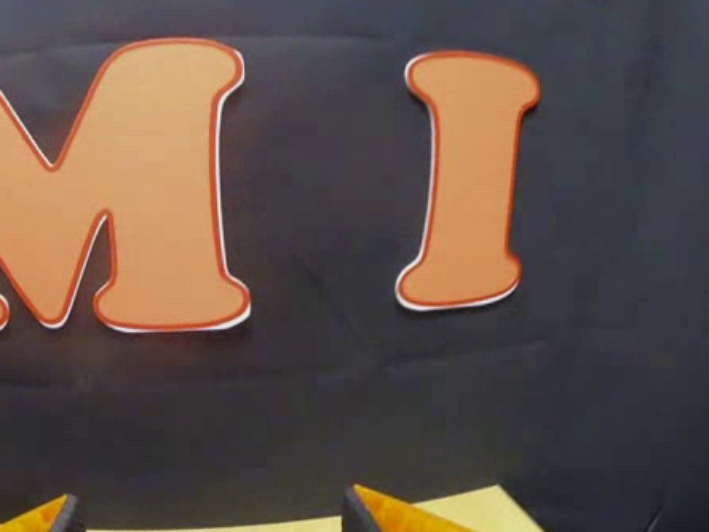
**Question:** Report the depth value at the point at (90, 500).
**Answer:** 21.1 in.

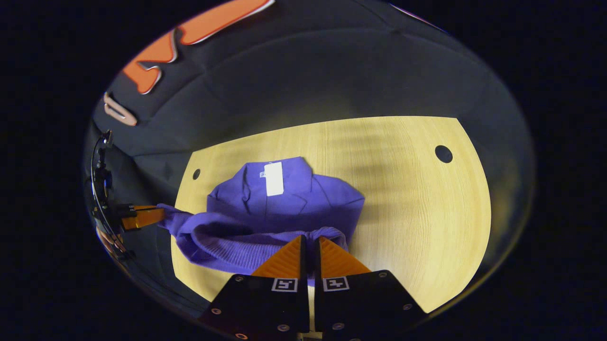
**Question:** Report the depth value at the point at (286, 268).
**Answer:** 3.3 in.

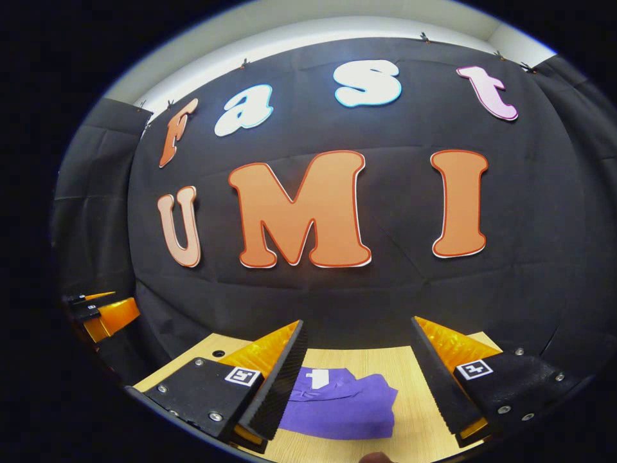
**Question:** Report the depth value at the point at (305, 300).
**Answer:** 22.0 in.

